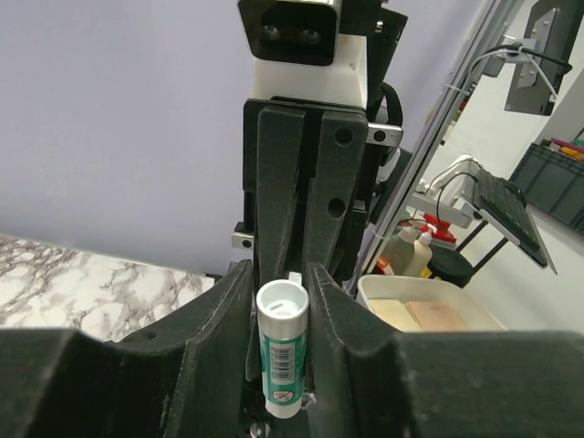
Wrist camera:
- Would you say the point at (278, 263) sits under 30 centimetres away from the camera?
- yes
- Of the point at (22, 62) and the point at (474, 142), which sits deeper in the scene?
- It's the point at (474, 142).
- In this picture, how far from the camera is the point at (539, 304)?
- 211.4 centimetres.
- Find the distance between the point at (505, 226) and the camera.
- Maybe 56.3 centimetres.
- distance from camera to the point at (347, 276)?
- Somewhere near 21.3 centimetres.
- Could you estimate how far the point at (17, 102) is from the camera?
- I'd say 60.2 centimetres.
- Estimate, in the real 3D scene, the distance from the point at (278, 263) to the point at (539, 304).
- I'd say 248.9 centimetres.
